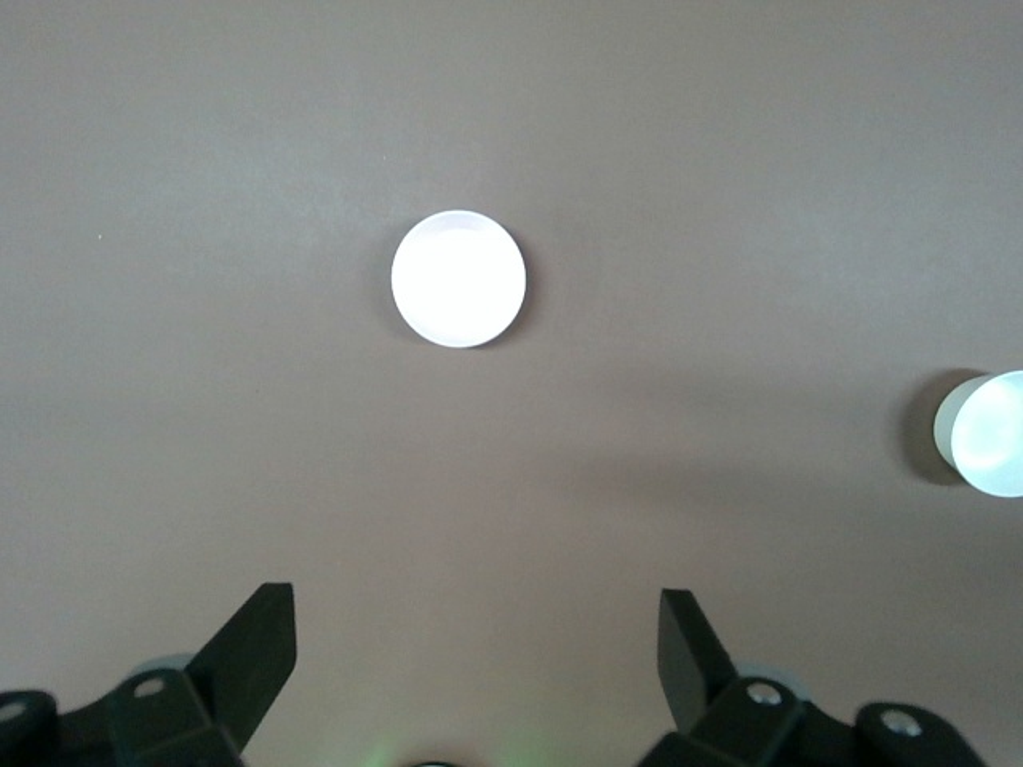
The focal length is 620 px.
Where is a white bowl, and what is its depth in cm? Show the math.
Location: (991, 433)
Edge pixels: (977, 376), (977, 489)
Apparent size = 489 - 376 = 113 px
Physical size ~ 10.4 cm
Distance = focal length * physical size / apparent size = 620 * 10.4 / 113 = 57.1 cm
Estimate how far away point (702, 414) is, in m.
0.61
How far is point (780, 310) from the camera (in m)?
0.59
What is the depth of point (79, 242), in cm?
59.0
